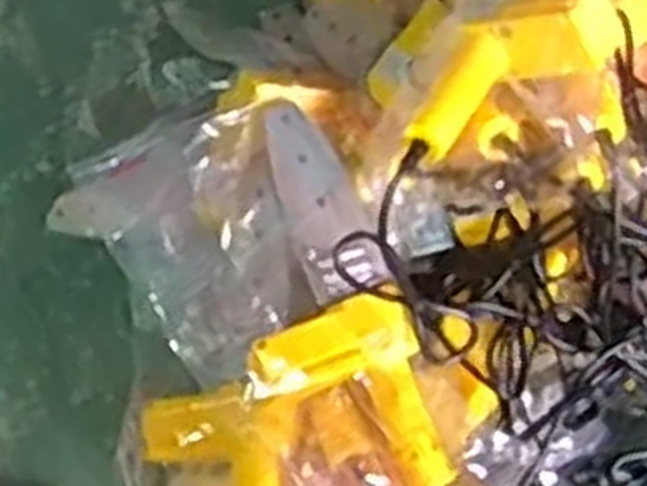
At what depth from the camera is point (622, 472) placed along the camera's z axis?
37.94 inches

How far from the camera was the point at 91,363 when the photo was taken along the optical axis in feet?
3.545

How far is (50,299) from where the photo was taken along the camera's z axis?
1.119m

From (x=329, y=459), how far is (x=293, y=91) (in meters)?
0.282

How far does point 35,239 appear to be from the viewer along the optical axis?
3.765ft

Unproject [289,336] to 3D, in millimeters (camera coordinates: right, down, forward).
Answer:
(-21, 64, 899)

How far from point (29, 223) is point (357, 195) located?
336 millimetres

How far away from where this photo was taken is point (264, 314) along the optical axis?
3.206ft

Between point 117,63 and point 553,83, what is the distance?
1.775 feet

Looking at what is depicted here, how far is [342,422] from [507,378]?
12.4cm

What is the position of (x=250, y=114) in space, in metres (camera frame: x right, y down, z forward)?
(-0.054, -0.099, 0.989)

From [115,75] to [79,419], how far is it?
1.075 feet

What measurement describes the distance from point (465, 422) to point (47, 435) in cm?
34.0

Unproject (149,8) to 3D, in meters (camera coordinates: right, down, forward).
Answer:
(-0.167, -0.231, 1.279)

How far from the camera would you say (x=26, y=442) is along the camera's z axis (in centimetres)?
105.2

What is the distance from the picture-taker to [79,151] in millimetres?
1171

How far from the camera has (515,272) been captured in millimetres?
938

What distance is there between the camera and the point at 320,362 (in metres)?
0.891
